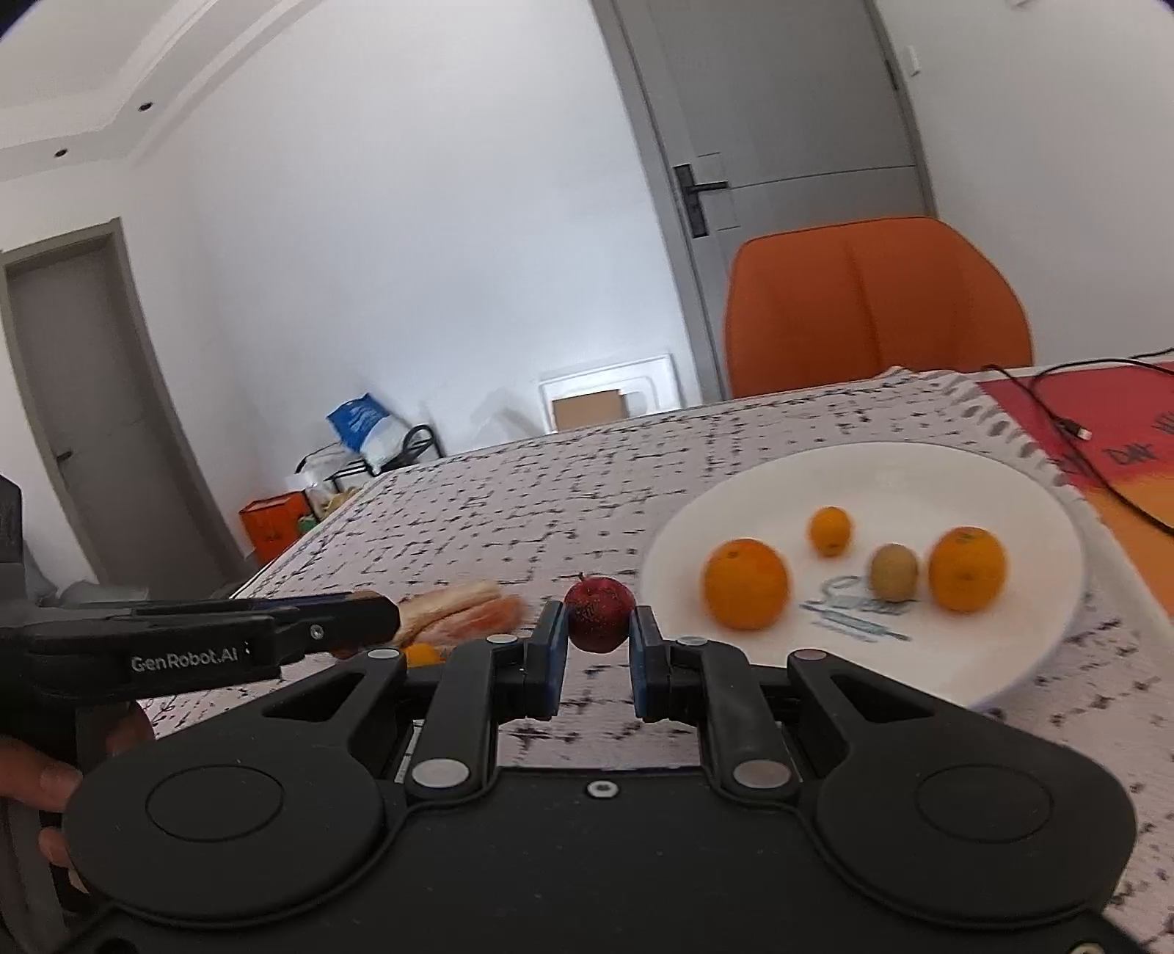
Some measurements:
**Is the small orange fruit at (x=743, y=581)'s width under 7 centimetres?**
Yes.

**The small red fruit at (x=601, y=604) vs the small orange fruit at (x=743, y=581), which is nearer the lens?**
small red fruit

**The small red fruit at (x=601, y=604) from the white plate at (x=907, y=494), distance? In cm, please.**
21.9

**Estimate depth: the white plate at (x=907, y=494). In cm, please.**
27.0

